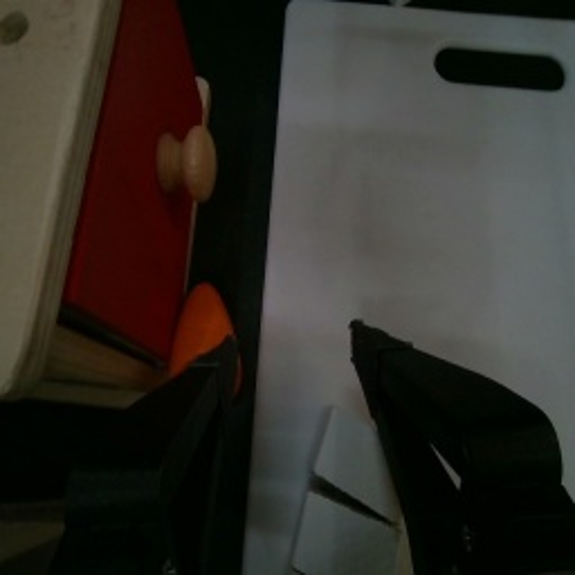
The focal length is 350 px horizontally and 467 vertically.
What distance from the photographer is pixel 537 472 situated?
0.07 m

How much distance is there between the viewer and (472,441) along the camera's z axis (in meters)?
0.07

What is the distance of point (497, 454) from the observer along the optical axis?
7.1 cm

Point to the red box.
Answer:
(126, 180)

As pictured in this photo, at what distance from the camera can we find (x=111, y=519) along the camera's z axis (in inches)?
2.71

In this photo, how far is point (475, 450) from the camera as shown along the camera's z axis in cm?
7.1

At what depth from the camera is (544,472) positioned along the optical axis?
71 millimetres
